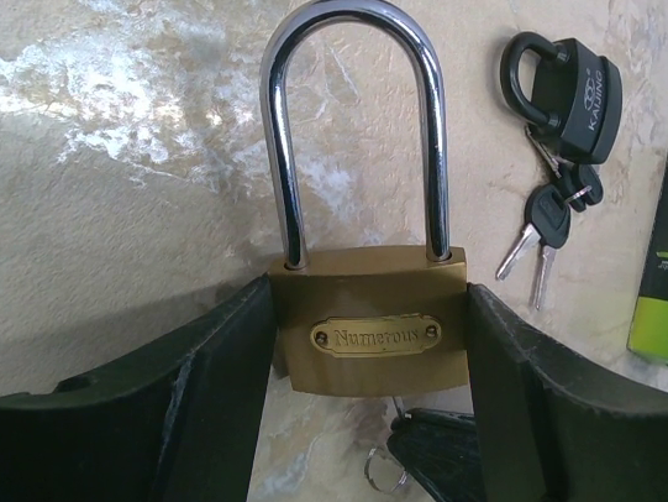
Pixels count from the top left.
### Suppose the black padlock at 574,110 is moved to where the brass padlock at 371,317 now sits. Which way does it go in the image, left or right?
Left.

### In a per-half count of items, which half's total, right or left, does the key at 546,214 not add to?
Left.

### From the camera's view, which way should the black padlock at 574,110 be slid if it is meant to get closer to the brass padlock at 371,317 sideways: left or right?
Left.

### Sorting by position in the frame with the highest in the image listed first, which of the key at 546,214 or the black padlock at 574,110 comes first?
The black padlock.

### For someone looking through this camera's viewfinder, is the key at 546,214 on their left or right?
Right.

